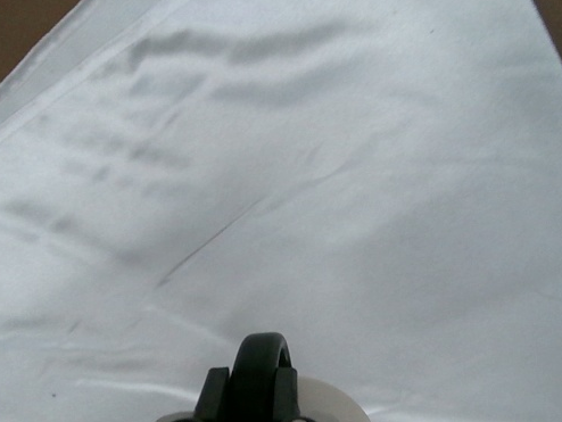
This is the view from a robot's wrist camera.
The camera's distance to the spot at pixel x=490, y=313 comes out to 31.9 cm.
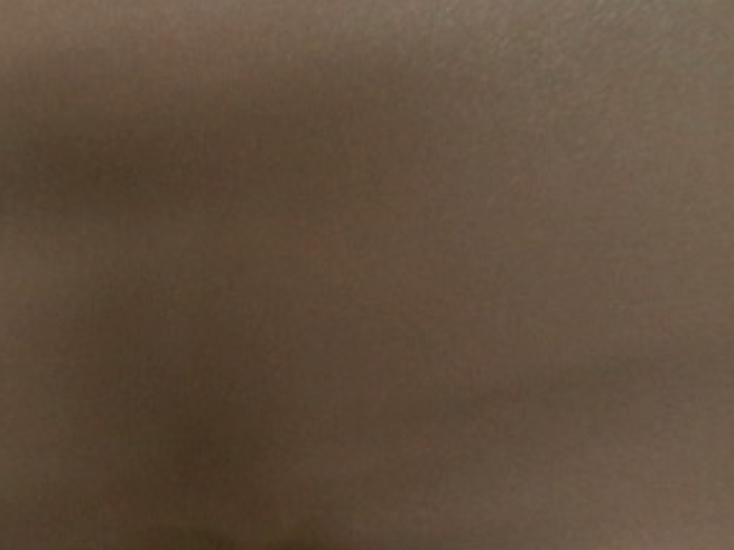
The camera's distance to the spot at pixel x=103, y=520 comes out to 20.5 cm.
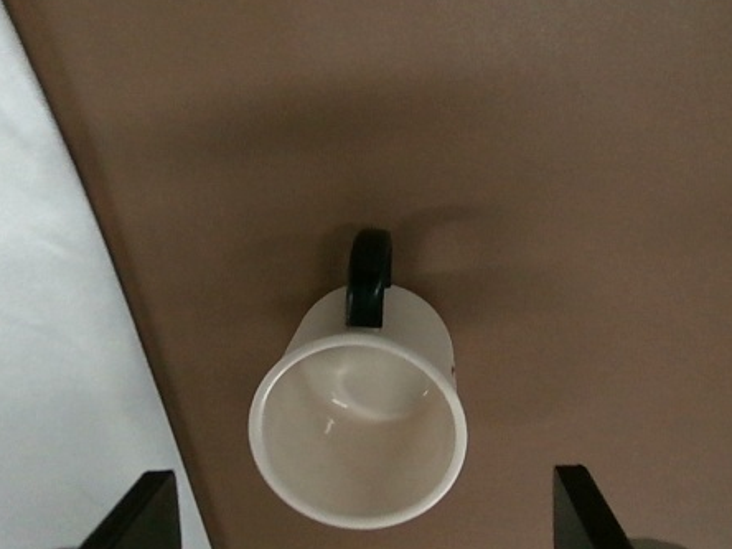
The camera's distance to the spot at pixel x=177, y=351 comes out to 37.4 cm.
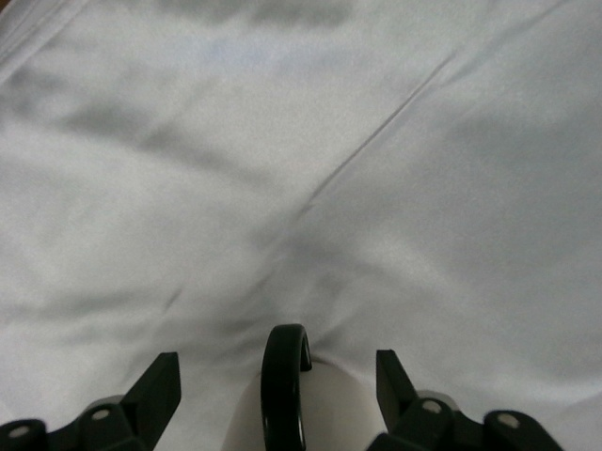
The camera's distance to the spot at pixel x=132, y=163 comes out to 19.7 cm.
